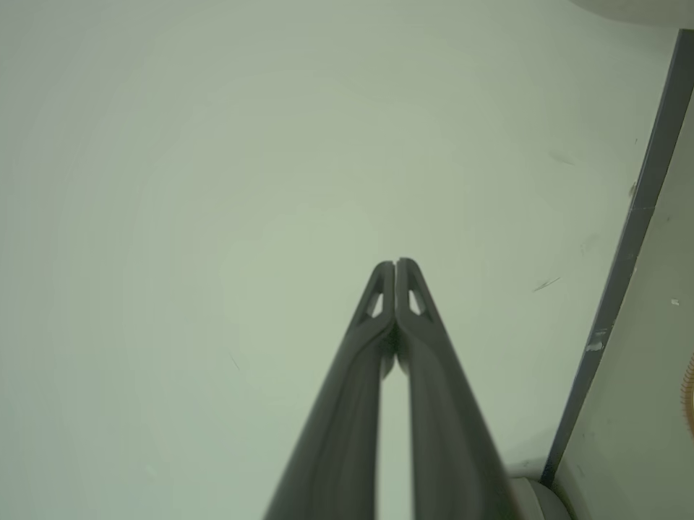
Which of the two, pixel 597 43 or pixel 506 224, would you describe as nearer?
pixel 597 43

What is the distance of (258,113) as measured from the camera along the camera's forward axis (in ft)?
1.53

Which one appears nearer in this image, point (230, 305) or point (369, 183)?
point (369, 183)

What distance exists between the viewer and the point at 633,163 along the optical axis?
50.5 centimetres

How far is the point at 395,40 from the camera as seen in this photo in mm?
422

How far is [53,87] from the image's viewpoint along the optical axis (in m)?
0.44

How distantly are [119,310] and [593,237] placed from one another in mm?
826

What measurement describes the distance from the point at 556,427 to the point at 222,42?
1134 mm

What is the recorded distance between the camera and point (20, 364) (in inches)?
27.40

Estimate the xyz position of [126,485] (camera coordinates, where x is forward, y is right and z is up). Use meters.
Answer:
(0.956, -0.574, -0.589)

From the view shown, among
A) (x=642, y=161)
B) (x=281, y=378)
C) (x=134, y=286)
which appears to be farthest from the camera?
(x=281, y=378)

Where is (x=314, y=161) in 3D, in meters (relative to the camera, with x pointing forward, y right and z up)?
(0.507, -0.044, 0.140)

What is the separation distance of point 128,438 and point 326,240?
0.69 m

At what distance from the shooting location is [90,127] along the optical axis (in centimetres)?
46.8

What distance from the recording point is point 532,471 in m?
1.07

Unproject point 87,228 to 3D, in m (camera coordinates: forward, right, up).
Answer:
(0.548, -0.379, 0.047)

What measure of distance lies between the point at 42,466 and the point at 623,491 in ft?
4.43

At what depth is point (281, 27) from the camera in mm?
414

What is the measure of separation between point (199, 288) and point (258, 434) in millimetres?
445

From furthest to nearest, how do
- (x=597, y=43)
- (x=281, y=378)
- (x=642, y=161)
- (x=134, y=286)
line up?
(x=281, y=378), (x=134, y=286), (x=642, y=161), (x=597, y=43)

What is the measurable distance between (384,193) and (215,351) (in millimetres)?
444

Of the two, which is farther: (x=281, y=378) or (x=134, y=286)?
(x=281, y=378)

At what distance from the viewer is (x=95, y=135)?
1.557ft
